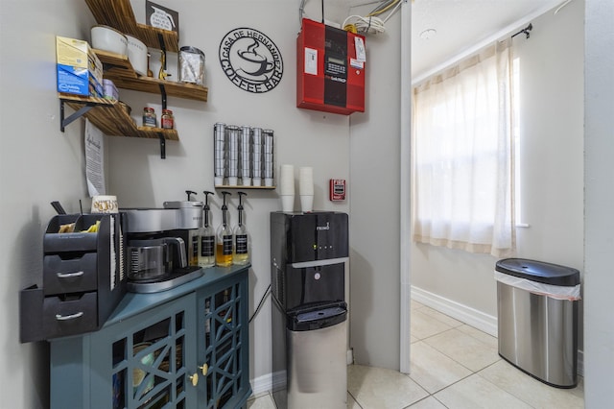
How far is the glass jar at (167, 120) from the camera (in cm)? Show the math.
Edges: (167, 109), (167, 129)
Real span ≈ 10.5 cm
Span in pixels = 129 - 109 = 20 px
Focal length ≈ 240 px
Depth = focal length · real span / span in pixels = 240 · 10.5 / 20 = 126.0 cm
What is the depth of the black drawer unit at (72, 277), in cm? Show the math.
Edges: (72, 214), (72, 336)
Real span ≈ 33.0 cm
Span in pixels = 336 - 214 = 122 px
Depth = focal length · real span / span in pixels = 240 · 33.0 / 122 = 64.9 cm
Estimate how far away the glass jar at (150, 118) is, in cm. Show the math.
Edges: (149, 106), (149, 127)
Real span ≈ 10.1 cm
Span in pixels = 127 - 106 = 21 px
Depth = focal length · real span / span in pixels = 240 · 10.1 / 21 = 115.4 cm
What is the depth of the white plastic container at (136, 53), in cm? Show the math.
Edges: (136, 38), (139, 74)
Real span ≈ 17.5 cm
Span in pixels = √((139 - 136)² + (74 - 38)²) = 36 px
Depth = focal length · real span / span in pixels = 240 · 17.5 / 36 = 116.7 cm
